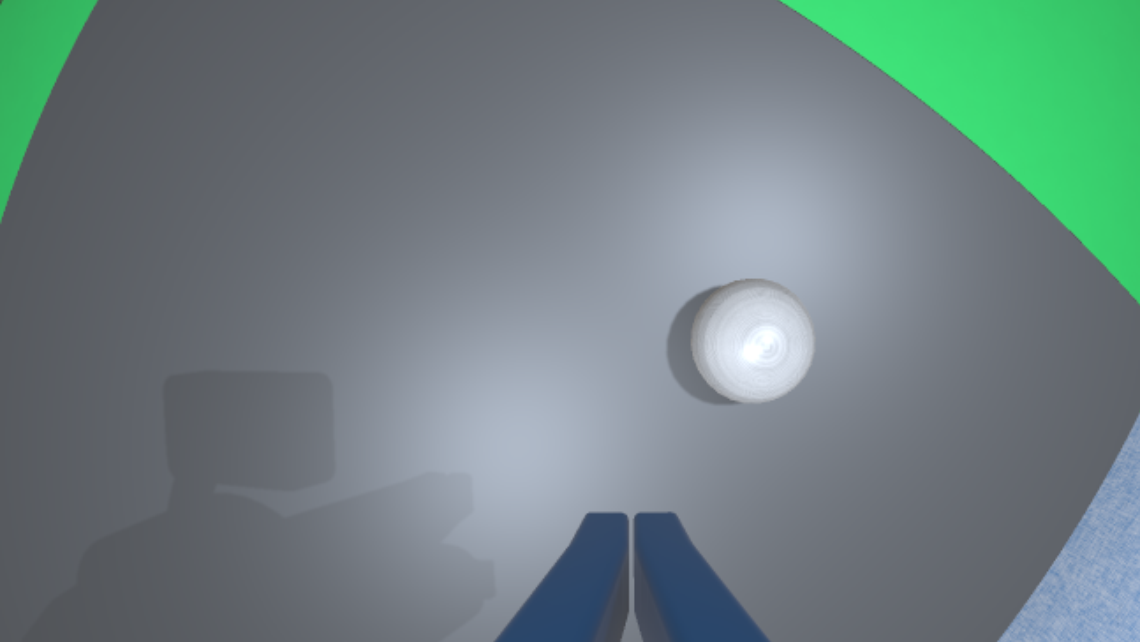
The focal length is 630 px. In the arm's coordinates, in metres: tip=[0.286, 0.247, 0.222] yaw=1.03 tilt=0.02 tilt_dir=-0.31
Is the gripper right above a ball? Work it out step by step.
Ball: pixel (753, 341)
Spot straight below the gripper: (628, 386)
Gap right in the image ≈ 0.059 m
Gap up in the image ≈ 0.031 m
Image right, in the arm's axes = (cos(yaw), sin(yaw)) = (cos(1.03), sin(1.03)) = (0.515, 0.857)
Image up, in the arm's axes = (-sin(yaw), cos(yaw)) = (-0.857, 0.515)
Move = gap right × image right + gap up × image up = 0.059 × (0.515, 0.857) + 0.031 × (-0.857, 0.515) = (0.004, 0.067) m
Goal = tip + move = (0.286, 0.247) + (0.004, 0.067) = (0.290, 0.314) m
Length of the move = √(0.004² + 0.067²) = 0.067 m
Lined up (within 0.02 m)? 0.067 ≥ 0.02, so no
